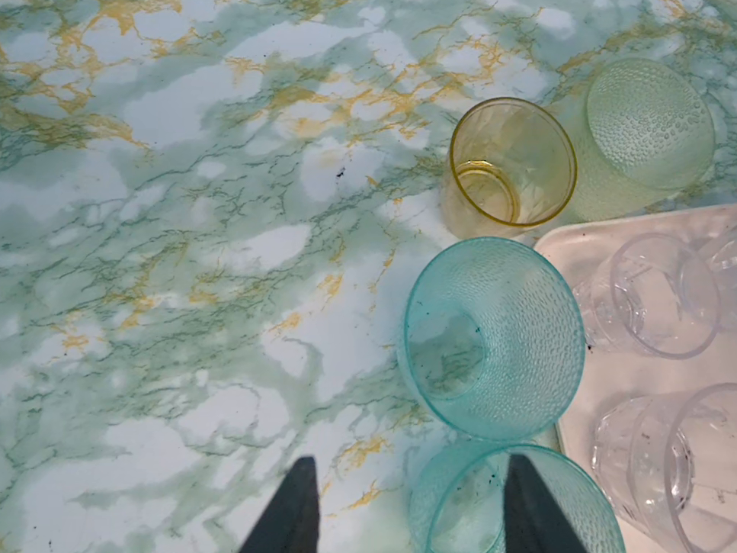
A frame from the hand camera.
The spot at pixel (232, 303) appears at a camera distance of 33 cm.
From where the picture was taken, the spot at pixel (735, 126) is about 38 cm away.
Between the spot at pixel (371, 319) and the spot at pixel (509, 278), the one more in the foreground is the spot at pixel (509, 278).
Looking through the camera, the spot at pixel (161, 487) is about 31 cm away.
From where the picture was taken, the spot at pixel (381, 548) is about 31 cm away.
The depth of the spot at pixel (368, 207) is 35 cm.
